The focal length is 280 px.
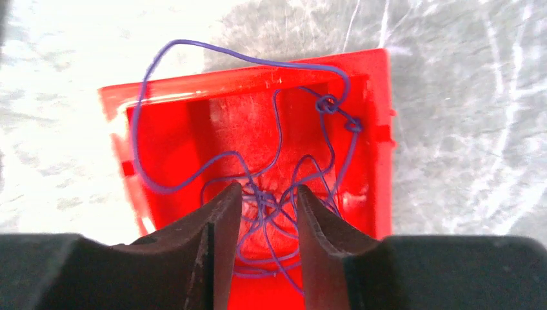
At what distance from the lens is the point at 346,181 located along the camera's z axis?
0.19m

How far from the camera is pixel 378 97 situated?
0.381 ft

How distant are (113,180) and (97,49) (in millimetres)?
91

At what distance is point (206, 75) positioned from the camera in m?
0.11

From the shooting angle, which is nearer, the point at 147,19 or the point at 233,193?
the point at 233,193

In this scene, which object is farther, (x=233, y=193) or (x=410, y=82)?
(x=410, y=82)

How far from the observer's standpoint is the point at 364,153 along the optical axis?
137 mm

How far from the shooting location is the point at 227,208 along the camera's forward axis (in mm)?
109

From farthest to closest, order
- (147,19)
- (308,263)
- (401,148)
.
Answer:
(401,148) → (147,19) → (308,263)

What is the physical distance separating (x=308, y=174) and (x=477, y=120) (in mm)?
128

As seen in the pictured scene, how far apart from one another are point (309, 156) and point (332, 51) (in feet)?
0.24

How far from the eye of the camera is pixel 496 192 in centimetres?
21.6

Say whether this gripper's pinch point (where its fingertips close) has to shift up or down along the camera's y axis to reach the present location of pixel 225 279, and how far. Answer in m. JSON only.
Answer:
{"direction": "down", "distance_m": 0.030}

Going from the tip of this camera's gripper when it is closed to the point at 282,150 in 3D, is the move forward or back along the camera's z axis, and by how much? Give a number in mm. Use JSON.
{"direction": "forward", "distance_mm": 50}

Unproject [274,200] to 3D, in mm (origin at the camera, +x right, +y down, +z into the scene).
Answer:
(-3, 35, 208)

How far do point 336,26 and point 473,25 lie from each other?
0.301 feet

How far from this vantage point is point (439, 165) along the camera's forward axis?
0.21m

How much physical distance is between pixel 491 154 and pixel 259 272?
19.9 cm

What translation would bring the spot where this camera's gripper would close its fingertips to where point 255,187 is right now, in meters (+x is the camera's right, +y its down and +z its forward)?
(-0.011, 0.006, 0.055)

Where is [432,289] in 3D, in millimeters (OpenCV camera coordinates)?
(16, 14, 29)

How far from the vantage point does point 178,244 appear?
69 mm

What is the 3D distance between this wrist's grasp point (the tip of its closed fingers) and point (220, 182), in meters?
0.07

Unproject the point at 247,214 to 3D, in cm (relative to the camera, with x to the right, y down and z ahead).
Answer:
(-2.3, 4.6, 21.1)

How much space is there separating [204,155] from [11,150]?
0.14 metres

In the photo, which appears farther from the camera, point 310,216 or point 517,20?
point 517,20

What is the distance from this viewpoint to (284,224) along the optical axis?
0.701 ft

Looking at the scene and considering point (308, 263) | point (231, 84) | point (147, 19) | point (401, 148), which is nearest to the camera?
point (308, 263)
